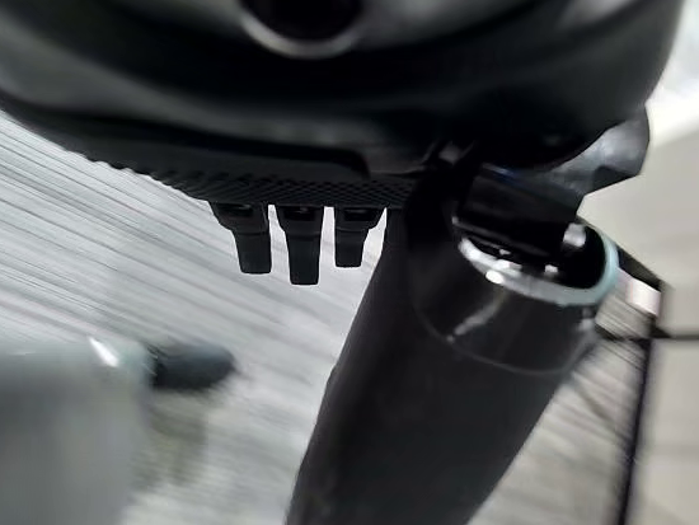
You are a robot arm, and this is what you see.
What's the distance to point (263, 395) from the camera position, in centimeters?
55.0
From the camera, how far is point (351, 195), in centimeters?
8.4
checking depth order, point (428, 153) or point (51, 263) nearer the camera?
point (428, 153)
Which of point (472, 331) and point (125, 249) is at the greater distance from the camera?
point (125, 249)
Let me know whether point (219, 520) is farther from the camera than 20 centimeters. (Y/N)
Y
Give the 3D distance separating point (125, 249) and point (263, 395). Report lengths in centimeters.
27.6
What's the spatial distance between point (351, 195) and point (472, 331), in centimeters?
3.7
